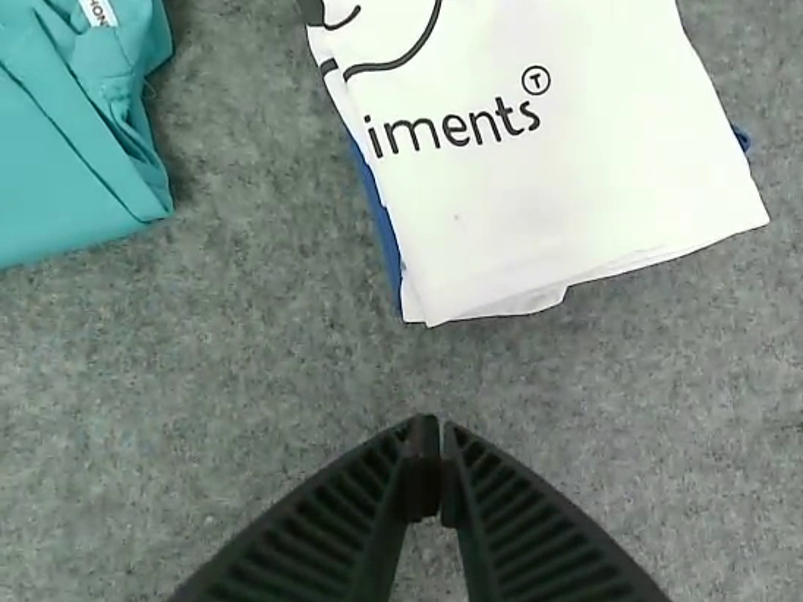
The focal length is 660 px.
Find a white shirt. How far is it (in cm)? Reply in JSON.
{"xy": [542, 139], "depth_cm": 26.8}
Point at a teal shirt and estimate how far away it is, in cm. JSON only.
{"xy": [72, 123], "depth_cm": 23.7}
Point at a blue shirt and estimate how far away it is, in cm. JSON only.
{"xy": [378, 210], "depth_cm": 26.4}
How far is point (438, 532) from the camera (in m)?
0.276
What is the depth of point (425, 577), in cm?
27.3
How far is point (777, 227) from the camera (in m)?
0.320
